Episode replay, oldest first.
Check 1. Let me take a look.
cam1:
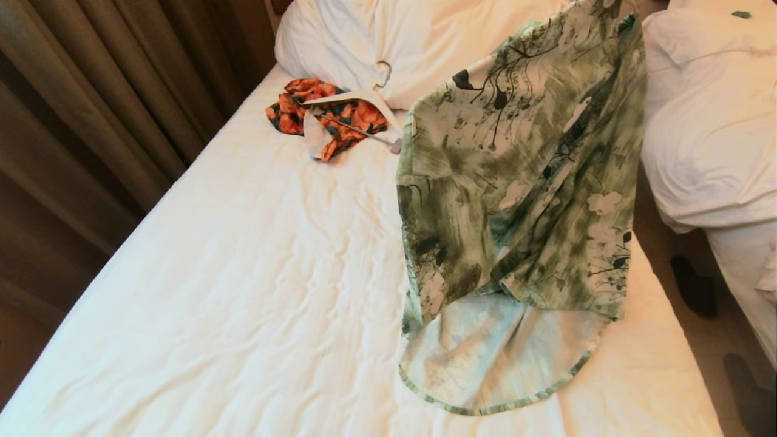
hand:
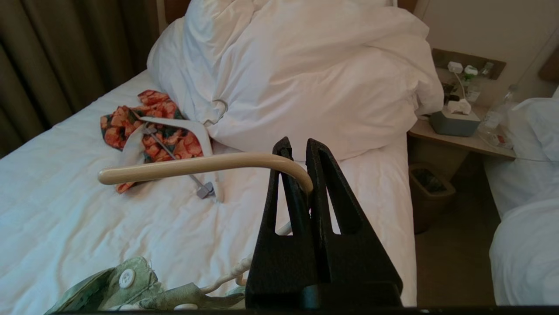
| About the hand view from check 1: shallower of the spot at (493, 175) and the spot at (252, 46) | spot at (252, 46) |
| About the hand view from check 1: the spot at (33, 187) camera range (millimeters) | 737 |
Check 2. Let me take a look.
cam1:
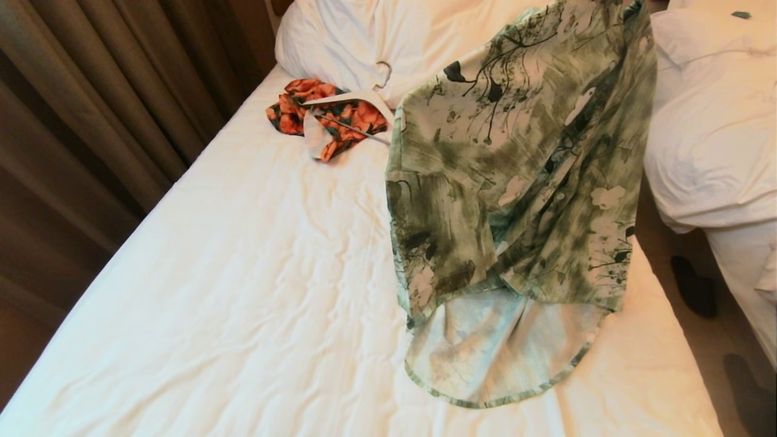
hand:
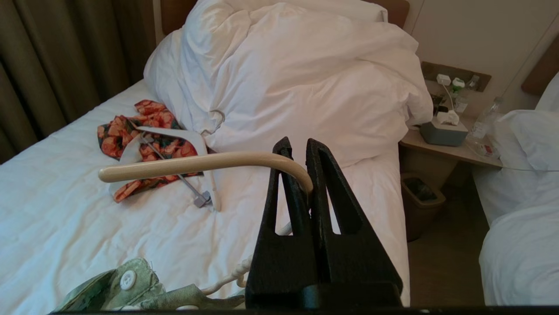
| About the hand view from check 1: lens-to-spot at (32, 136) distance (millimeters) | 1409 |
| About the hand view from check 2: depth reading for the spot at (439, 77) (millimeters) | 1456 |
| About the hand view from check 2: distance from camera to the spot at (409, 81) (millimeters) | 1017 |
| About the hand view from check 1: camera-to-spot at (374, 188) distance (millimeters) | 845 |
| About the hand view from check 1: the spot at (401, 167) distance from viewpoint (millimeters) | 946 |
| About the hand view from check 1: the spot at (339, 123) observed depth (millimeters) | 864 |
